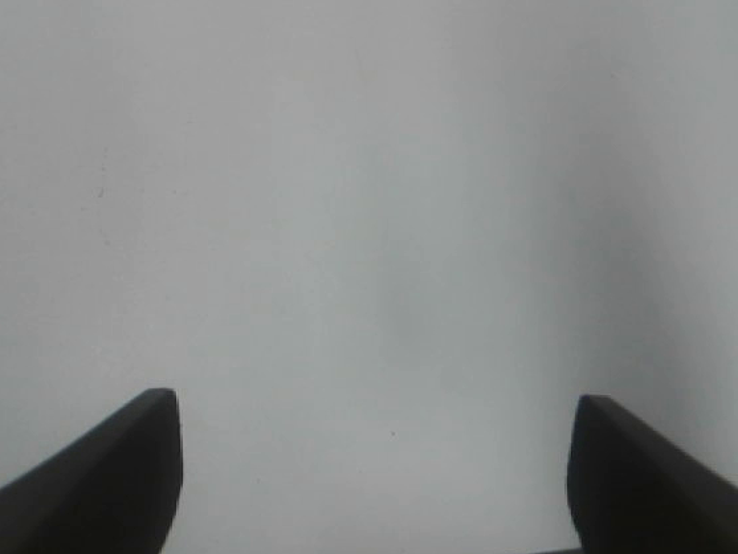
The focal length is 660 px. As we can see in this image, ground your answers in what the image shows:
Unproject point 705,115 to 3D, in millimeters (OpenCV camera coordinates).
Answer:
(169, -81, 332)

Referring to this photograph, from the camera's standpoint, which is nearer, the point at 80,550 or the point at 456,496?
the point at 80,550

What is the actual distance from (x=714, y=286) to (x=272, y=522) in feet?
0.80

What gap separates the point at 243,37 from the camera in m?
0.32

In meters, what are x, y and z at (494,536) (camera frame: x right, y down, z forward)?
(0.060, 0.124, 0.319)

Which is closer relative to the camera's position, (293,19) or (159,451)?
(159,451)

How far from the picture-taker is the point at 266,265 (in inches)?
12.43

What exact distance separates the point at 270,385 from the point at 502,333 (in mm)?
114

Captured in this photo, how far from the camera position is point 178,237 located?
313mm

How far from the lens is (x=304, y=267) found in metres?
0.32

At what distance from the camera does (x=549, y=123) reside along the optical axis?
1.073 ft

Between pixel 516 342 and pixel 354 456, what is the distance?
95 mm

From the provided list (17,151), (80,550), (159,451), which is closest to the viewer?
(80,550)

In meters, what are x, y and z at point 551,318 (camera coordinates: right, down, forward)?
(0.090, 0.020, 0.324)

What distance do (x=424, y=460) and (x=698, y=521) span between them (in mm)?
246

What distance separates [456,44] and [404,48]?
2.6 centimetres

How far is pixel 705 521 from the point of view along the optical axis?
8.0 cm

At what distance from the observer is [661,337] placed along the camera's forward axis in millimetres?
327

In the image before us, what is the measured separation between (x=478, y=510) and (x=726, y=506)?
251 millimetres

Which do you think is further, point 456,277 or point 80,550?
point 456,277

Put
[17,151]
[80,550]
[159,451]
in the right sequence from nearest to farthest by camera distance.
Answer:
[80,550] < [159,451] < [17,151]

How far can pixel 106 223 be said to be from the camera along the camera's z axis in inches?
12.26

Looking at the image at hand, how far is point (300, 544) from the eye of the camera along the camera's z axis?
0.31 metres
